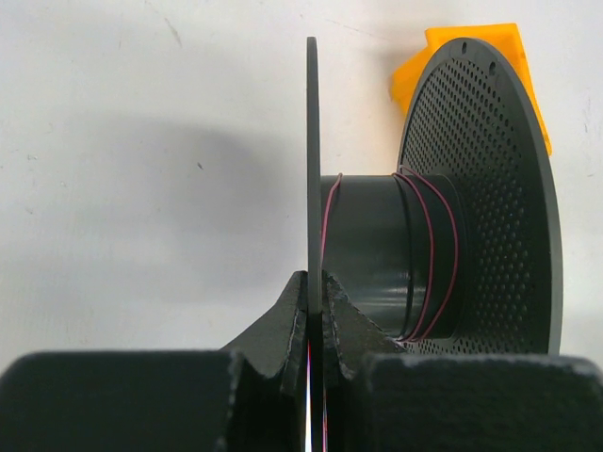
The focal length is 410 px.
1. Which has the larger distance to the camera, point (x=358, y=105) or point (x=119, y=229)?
point (x=358, y=105)
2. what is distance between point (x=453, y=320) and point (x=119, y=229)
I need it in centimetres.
27.1 cm
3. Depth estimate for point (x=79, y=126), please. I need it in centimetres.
33.3 cm
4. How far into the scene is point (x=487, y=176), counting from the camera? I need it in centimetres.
14.5 cm
